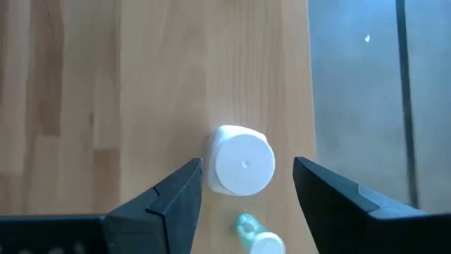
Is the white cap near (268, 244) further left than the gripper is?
Nope
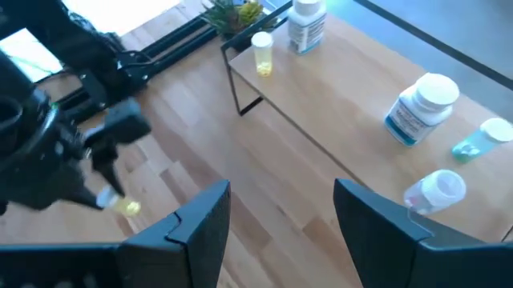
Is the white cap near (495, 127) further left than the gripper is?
Nope
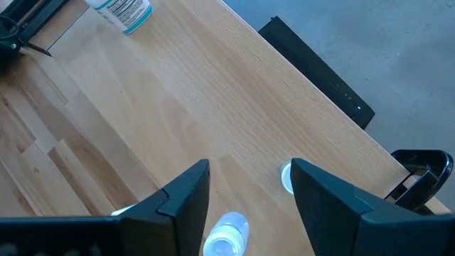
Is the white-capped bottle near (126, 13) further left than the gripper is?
Yep
